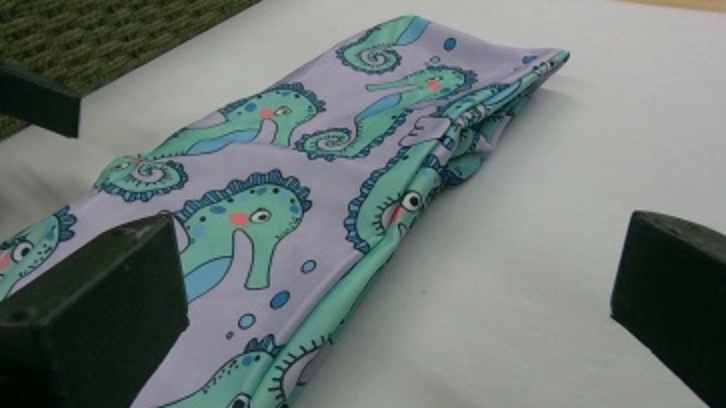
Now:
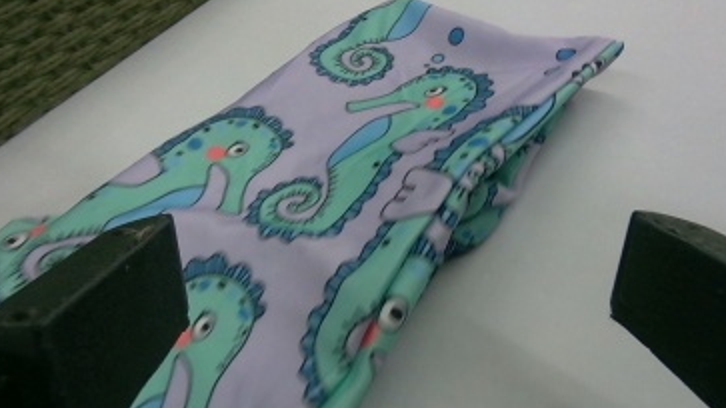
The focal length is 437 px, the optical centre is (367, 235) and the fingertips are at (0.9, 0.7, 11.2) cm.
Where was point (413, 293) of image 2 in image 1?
[424, 190]
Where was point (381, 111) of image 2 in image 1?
[393, 90]
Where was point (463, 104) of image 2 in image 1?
[455, 87]
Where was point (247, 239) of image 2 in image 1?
[297, 159]
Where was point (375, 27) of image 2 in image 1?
[386, 35]
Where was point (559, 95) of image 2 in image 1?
[524, 79]
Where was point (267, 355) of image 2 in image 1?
[318, 229]
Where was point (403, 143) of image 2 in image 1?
[412, 106]
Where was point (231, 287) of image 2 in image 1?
[283, 191]
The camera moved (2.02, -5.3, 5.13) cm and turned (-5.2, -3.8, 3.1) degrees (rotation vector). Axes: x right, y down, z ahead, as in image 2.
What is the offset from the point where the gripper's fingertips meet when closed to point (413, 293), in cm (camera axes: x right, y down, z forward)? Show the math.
Same point in image 1: (424, 190)
Lens distortion: small
Without the rotation = (424, 190) rotated by (5.2, 3.8, -3.1) degrees = (451, 145)
Parallax in y = 145 - 293 = -148 px
Pixels from centre = 145 - 235 = -90 px
Depth = (focal length * move down - pixels from centre * move ahead) / parallax = (437 * (-5.3) - (-90) * 5.13) / (-148) = (-2316.1 - (-461.7)) / (-148) = -1854.4 / (-148) = 12.5 cm
Right of the camera = (x - centre x) * depth / focal length = (413 - 367) * 12.5 / 437 = 1.3 cm
Down from the camera = (y - centre y) * depth / focal length = (293 - 235) * 12.5 / 437 = 1.7 cm
From the fingertips = (right, down, depth) - fingertips = (1.3, 1.7, 12.5) - (0.9, 0.7, 11.2) = (0.4, 1.0, 1.3) cm
Between the fingers? maybe
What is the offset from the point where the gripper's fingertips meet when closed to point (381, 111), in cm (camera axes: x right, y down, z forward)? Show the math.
Same point in image 1: (393, 90)
Lens distortion: small
Without the rotation = (393, 90) rotated by (5.2, 3.8, -3.1) degrees = (414, 41)
Parallax in y = 41 - 111 = -70 px
Pixels from centre = 41 - 235 = -194 px
Depth = (focal length * move down - pixels from centre * move ahead) / parallax = (437 * (-5.3) - (-194) * 5.13) / (-70) = (-2316.1 - (-995.22)) / (-70) = -1320.88 / (-70) = 18.9 cm
Right of the camera = (x - centre x) * depth / focal length = (381 - 367) * 18.9 / 437 = 0.6 cm
Down from the camera = (y - centre y) * depth / focal length = (111 - 235) * 18.9 / 437 = -5.4 cm
From the fingertips = (right, down, depth) - fingertips = (0.6, -5.4, 18.9) - (0.9, 0.7, 11.2) = (-0.3, -6.1, 7.7) cm
Between the fingers? no
